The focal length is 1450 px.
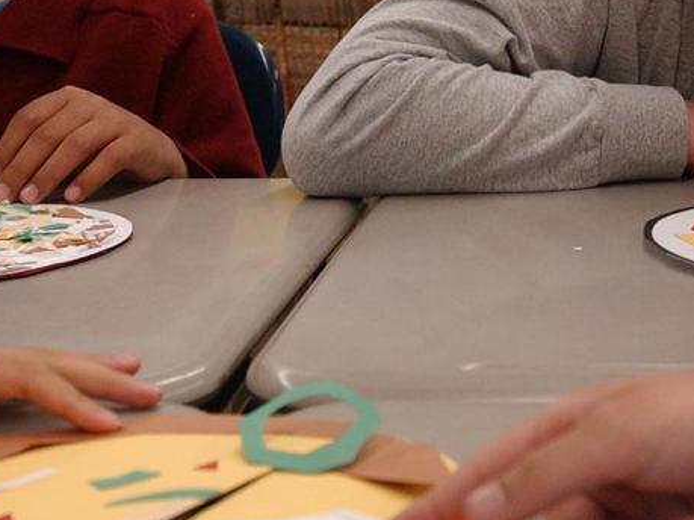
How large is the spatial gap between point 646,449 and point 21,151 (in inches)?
28.3

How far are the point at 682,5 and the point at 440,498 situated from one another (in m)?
0.76

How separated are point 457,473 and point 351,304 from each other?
0.30m

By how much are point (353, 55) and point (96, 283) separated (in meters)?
0.32

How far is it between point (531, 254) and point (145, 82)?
0.60 metres

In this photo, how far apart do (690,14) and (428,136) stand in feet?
0.89

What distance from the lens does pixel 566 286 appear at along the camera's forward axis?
0.80m

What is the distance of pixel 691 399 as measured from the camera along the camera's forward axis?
1.51 ft

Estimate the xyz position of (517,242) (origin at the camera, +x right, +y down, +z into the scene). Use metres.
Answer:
(0.10, -0.01, 0.89)

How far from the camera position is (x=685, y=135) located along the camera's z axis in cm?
103

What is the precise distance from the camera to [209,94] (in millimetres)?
1365

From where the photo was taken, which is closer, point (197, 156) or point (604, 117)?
point (604, 117)

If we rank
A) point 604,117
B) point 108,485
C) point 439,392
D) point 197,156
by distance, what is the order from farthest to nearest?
point 197,156
point 604,117
point 439,392
point 108,485

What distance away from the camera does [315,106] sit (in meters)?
1.05

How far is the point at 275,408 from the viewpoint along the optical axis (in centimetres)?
63

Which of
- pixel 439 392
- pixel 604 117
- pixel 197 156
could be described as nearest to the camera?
pixel 439 392

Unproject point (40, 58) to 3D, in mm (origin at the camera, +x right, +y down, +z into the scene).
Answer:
(-285, -187, 1329)

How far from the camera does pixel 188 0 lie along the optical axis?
4.59 ft

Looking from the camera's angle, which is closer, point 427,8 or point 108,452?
point 108,452

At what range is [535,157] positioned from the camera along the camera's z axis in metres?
1.01

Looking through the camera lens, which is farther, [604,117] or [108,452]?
[604,117]

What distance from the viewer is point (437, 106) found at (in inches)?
40.3

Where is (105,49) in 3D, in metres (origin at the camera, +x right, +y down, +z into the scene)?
(-0.23, -0.20, 1.34)
